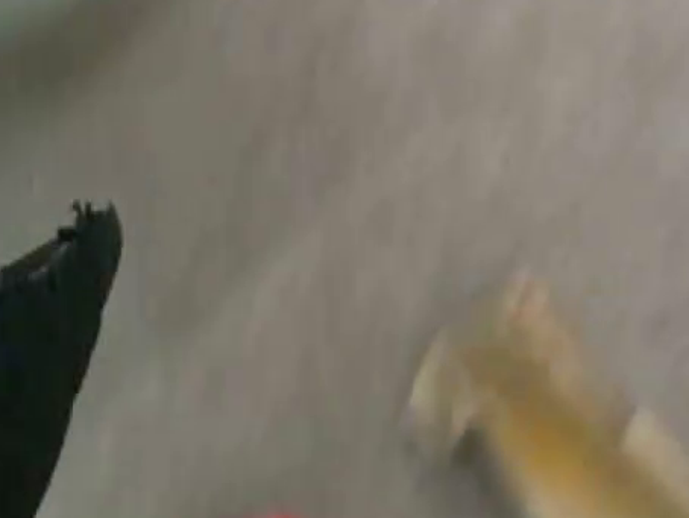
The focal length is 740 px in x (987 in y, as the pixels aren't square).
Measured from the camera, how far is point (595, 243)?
40.6 centimetres

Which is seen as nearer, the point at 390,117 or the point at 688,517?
the point at 688,517

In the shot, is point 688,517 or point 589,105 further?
point 589,105

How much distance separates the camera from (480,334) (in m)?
0.37

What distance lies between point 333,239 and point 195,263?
7.2 cm

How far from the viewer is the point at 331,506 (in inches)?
13.79

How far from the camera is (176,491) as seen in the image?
0.35 meters

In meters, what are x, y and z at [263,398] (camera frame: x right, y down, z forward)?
(-0.039, 0.051, 0.364)

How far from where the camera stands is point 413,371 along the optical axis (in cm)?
37.4

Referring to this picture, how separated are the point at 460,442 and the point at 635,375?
9.9 cm

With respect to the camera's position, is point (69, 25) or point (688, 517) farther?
point (69, 25)

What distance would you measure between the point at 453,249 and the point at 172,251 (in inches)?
5.82

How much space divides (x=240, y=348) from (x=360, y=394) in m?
0.06

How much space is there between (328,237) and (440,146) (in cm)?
7.8

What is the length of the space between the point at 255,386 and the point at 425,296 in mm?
94

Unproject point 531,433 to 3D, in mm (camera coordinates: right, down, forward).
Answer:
(86, 60, 340)

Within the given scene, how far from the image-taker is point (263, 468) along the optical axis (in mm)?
354

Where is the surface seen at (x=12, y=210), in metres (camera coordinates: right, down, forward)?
(-0.171, -0.019, 0.385)

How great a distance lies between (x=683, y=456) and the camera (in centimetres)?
36.9

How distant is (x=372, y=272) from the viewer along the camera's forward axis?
1.279ft

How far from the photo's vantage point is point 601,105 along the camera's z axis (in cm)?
43.7
